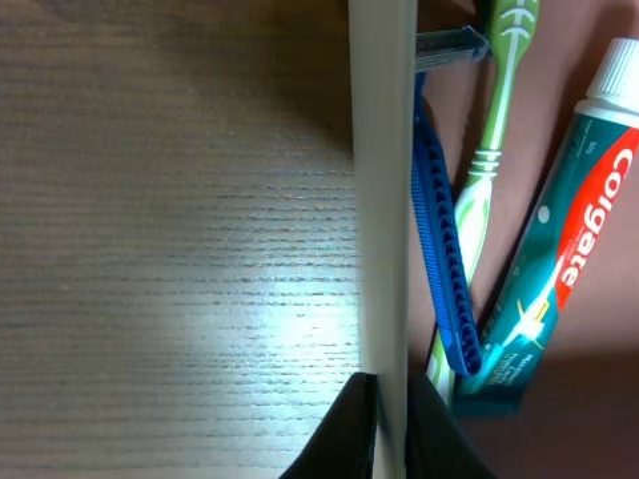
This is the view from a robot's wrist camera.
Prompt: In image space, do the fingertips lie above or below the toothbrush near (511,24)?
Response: Below.

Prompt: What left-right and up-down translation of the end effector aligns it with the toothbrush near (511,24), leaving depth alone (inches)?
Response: 1.5 inches to the right, 2.9 inches up.

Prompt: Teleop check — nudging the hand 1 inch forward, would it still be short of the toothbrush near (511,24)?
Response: Yep.

